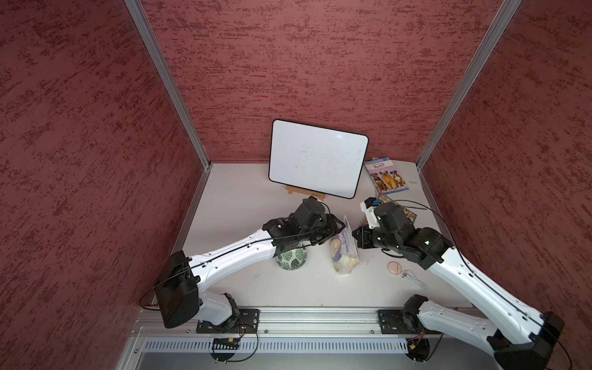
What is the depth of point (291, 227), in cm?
58.8
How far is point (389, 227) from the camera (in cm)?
55.4
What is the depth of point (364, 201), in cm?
68.5
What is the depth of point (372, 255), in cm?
90.3
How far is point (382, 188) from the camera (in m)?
1.098
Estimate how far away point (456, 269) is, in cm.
45.7
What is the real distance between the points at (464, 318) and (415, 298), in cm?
15.3
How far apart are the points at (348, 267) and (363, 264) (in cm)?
11.5
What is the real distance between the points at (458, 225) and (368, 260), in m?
0.437
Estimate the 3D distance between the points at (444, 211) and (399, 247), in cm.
70.2
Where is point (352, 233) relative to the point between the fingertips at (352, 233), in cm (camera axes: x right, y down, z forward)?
-0.2, -0.1, -0.7
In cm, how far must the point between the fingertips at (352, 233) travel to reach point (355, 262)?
11.6
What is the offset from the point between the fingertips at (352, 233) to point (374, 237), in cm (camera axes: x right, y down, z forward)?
3.4, -1.5, -11.9
